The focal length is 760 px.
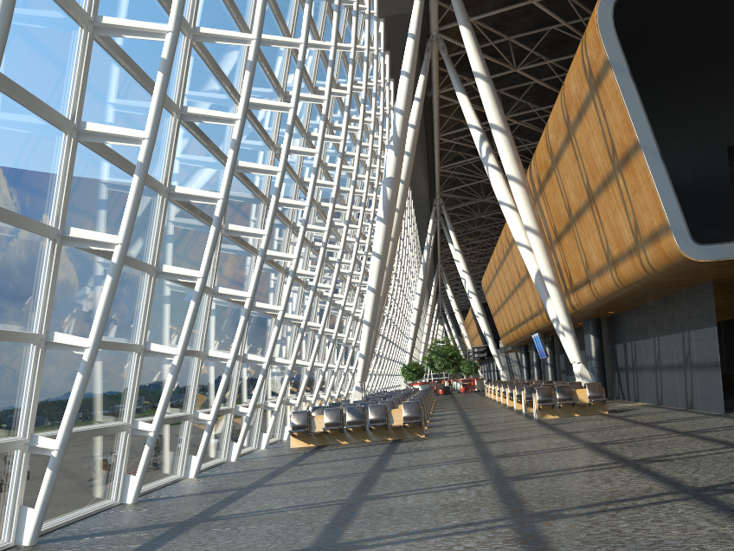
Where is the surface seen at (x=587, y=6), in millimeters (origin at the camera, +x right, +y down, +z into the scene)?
(10048, -12139, 37139)

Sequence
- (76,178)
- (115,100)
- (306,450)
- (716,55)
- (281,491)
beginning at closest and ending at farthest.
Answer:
(76,178), (115,100), (281,491), (306,450), (716,55)

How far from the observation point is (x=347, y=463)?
1335cm

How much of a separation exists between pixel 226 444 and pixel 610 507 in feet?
33.5

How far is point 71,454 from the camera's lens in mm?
8993

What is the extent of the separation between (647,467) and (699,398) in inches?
403

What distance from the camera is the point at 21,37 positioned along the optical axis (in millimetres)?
7248

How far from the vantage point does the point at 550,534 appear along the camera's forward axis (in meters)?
6.20

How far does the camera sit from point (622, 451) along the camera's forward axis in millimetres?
11557

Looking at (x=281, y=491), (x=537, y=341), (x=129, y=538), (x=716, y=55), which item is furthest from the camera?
(x=537, y=341)

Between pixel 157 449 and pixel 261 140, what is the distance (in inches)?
264

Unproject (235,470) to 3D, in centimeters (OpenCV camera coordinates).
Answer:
(-243, 357, 1366)

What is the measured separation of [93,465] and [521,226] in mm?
20812

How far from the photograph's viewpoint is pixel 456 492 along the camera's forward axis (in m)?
8.88

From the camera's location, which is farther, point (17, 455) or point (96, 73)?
point (96, 73)

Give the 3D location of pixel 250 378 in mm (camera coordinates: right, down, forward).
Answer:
(-2652, 2326, 17173)

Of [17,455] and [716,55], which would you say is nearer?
[17,455]

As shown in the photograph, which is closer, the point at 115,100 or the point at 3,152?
the point at 3,152

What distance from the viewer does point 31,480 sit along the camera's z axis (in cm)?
813

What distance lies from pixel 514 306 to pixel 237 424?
85.0 feet

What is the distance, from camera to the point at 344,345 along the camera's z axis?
26.6 meters

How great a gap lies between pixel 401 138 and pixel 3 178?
18.7 meters

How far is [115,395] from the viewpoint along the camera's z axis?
10.1m
